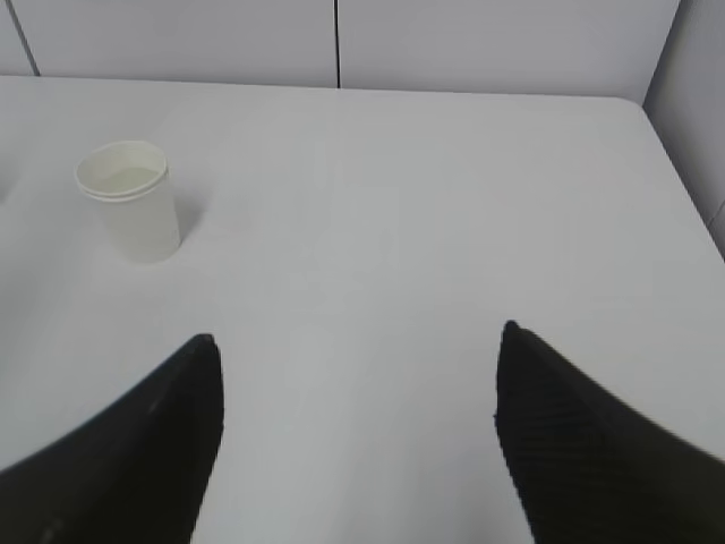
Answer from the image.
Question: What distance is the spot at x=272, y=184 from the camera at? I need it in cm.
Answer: 55.6

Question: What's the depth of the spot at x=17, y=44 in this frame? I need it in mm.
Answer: 726

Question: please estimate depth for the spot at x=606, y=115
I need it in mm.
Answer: 657

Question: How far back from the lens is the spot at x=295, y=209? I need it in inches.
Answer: 20.9

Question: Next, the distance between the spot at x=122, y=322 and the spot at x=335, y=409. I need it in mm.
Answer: 182

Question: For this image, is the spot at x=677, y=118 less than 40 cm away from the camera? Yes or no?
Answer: no

